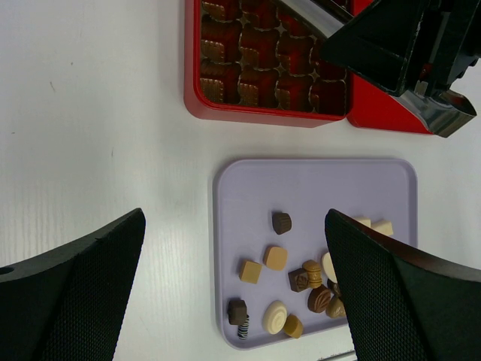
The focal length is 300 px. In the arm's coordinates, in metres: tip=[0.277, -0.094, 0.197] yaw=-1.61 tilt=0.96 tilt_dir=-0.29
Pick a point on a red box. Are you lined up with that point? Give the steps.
Red box: pixel (371, 108)
Going straight down, the gripper lands at: (177, 205)
Gap right in the picture ~ 0.266 m
Gap up in the picture ~ 0.133 m
Picture right, in the arm's axes = (cos(yaw), sin(yaw)) = (cos(-1.61), sin(-1.61)) = (-0.039, -0.999)
Picture up, in the arm's axes = (-sin(yaw), cos(yaw)) = (0.999, -0.039)
Move = gap right * picture right + gap up * picture up = 0.266 * (-0.039, -0.999) + 0.133 * (0.999, -0.039) = (0.122, -0.271) m
Goal = tip + move = (0.277, -0.094) + (0.122, -0.271) = (0.399, -0.365) m
Distance to move = sqrt(0.122**2 + (-0.271)**2) = 0.297 m
Lined up (within 0.02 m)? 0.297 >= 0.02, so no
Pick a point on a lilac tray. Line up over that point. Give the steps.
Lilac tray: pixel (376, 189)
Going straight down, the gripper lands at: (177, 205)
Gap right in the picture ~ 0.279 m
Gap up in the picture ~ 0.019 m
Picture right, in the arm's axes = (cos(yaw), sin(yaw)) = (cos(-1.61), sin(-1.61)) = (-0.039, -0.999)
Picture up, in the arm's axes = (-sin(yaw), cos(yaw)) = (0.999, -0.039)
Move = gap right * picture right + gap up * picture up = 0.279 * (-0.039, -0.999) + 0.019 * (0.999, -0.039) = (0.008, -0.279) m
Goal = tip + move = (0.277, -0.094) + (0.008, -0.279) = (0.285, -0.373) m
Distance to move = sqrt(0.008**2 + (-0.279)**2) = 0.279 m
Already lined up (within 0.02 m)? 0.279 >= 0.02, so no
